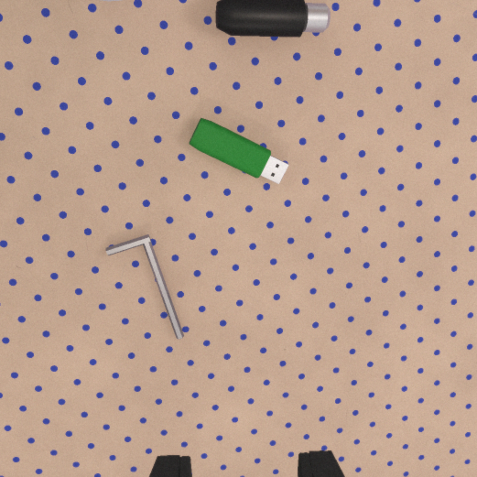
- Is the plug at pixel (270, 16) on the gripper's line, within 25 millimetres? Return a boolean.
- False
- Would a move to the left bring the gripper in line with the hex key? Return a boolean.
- True
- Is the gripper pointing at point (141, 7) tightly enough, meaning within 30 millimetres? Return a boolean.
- False
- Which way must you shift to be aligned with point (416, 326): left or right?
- Hmm, right.
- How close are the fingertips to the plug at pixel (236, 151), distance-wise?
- Looks like 193 millimetres.
